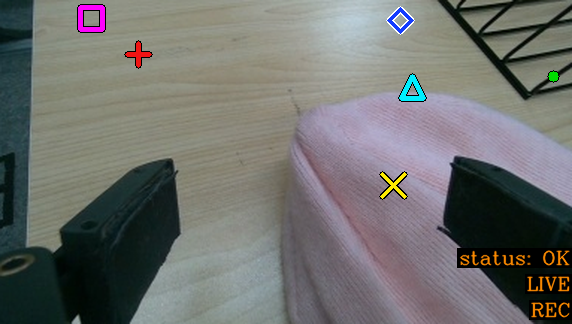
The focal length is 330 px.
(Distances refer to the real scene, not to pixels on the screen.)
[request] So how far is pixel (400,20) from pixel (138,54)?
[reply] ~20.3 centimeters
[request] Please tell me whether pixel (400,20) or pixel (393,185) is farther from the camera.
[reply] Pixel (400,20)
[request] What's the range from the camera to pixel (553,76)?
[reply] ~22.9 centimeters
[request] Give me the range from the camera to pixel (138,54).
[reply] ~21.0 centimeters
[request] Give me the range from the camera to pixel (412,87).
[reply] ~22.5 centimeters
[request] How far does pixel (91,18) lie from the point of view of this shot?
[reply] ~22.2 centimeters
